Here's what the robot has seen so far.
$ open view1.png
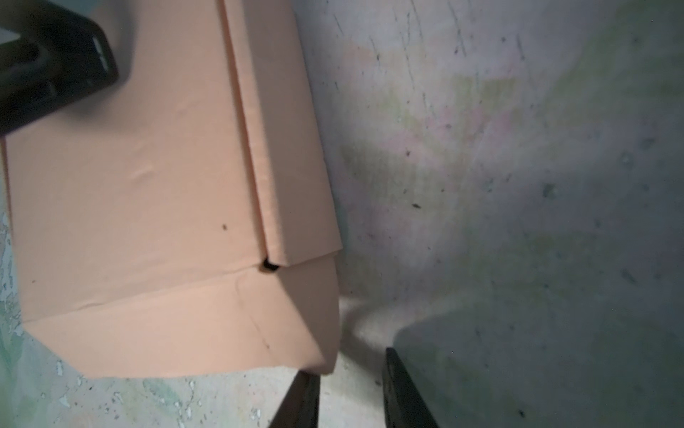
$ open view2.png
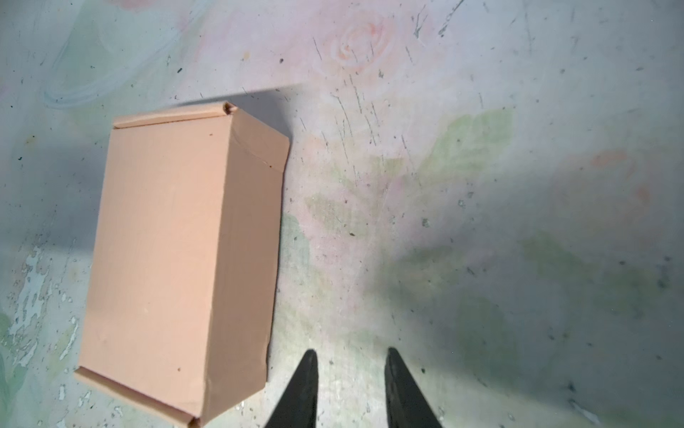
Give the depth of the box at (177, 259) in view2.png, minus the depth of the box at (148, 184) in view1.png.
0.051 metres

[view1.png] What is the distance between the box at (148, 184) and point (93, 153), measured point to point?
0.029 metres

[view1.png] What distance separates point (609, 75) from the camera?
0.073 metres

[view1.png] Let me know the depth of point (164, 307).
0.079 metres

